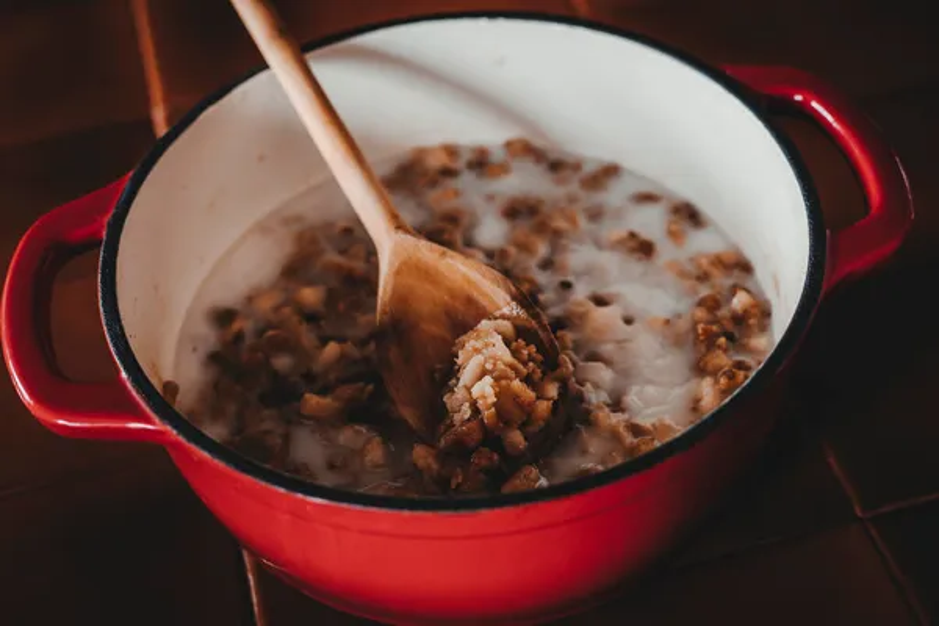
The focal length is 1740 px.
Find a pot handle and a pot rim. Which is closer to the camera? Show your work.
Pot handle: at (861, 158), depth ≈ 61.2 cm
Pot rim: at (493, 500), depth ≈ 52.2 cm
Comparison: 52.2 < 61.2
Answer: pot rim
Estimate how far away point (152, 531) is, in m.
0.661
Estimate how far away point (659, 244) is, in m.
0.706
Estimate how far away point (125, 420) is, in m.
0.566
